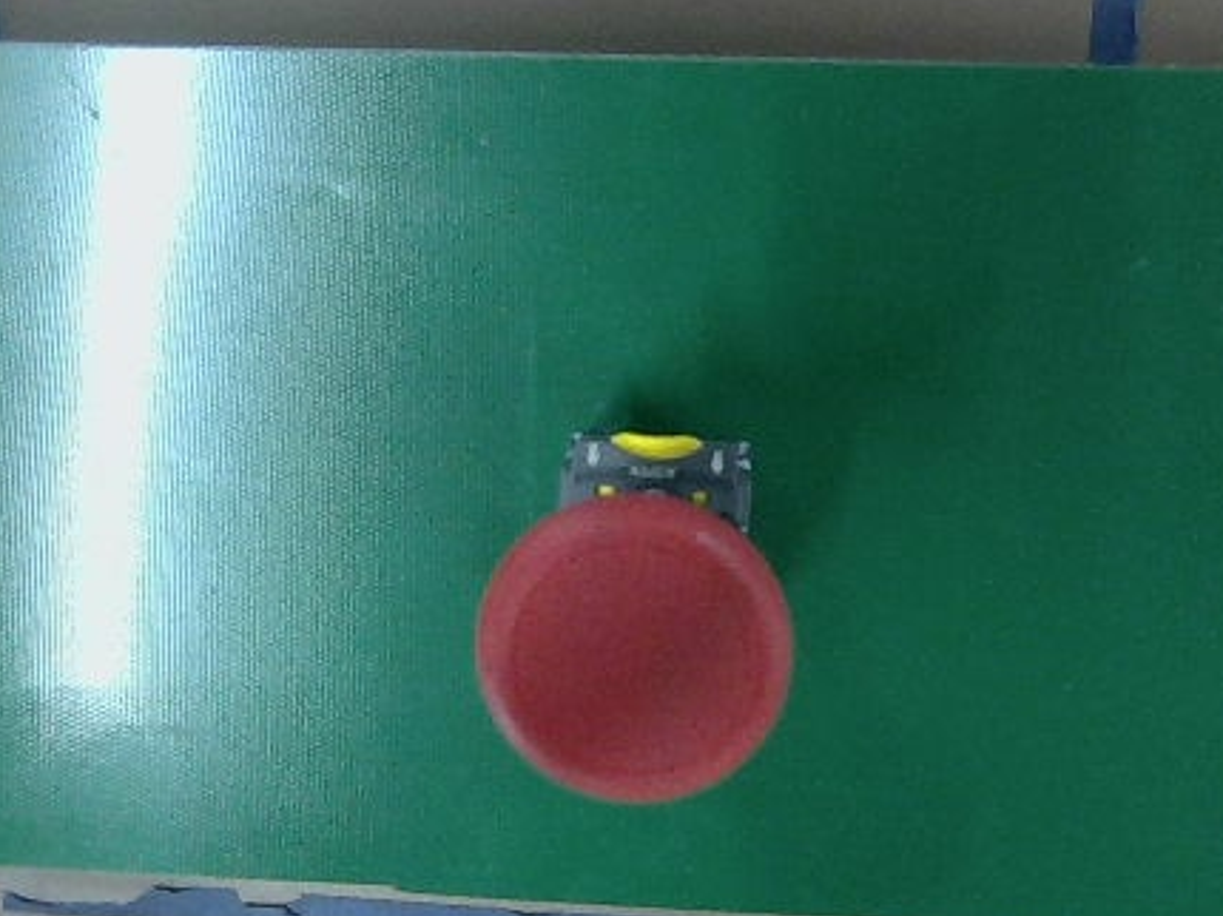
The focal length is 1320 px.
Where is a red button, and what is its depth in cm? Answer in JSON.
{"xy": [632, 624], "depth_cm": 17.8}
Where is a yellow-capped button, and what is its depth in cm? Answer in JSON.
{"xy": [644, 445], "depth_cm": 22.0}
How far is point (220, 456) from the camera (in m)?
0.236
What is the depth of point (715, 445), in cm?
22.5
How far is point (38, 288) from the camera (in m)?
0.233
